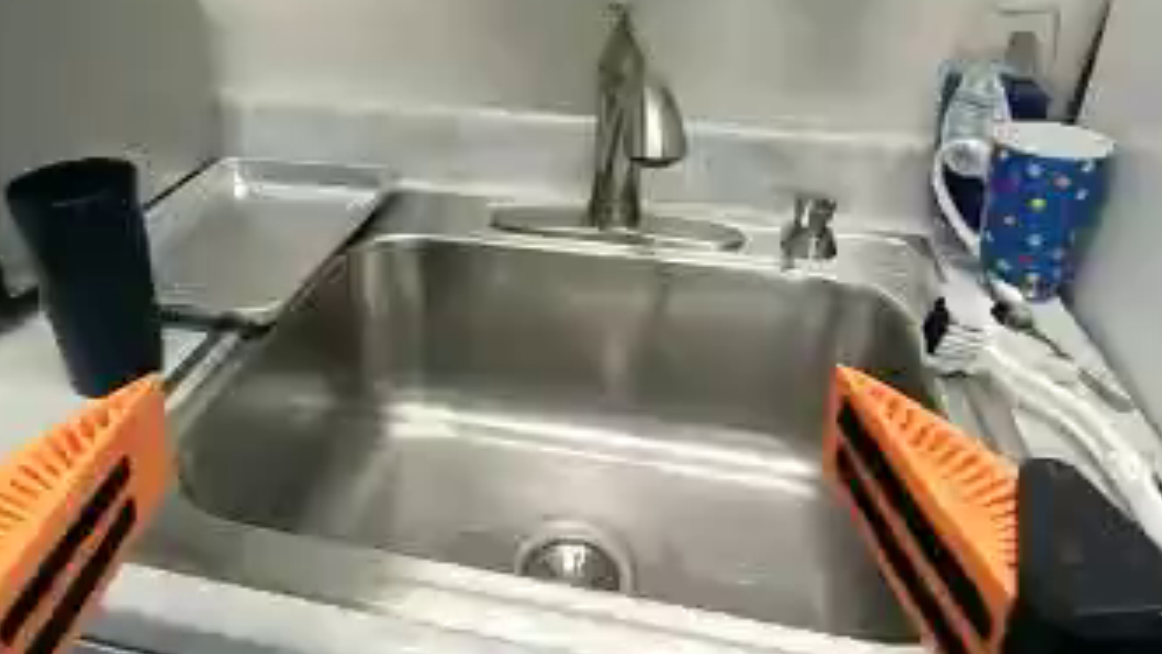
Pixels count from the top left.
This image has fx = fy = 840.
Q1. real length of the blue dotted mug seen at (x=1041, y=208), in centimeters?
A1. around 15.1 centimeters

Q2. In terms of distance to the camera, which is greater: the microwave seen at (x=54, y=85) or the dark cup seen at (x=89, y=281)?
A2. the microwave

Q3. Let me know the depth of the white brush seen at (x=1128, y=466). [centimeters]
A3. around 52.5 centimeters

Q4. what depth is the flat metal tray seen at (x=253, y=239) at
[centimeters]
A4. around 87.4 centimeters

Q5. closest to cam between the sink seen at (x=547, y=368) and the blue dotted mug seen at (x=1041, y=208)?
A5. the blue dotted mug

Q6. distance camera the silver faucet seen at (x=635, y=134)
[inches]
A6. around 30.8 inches

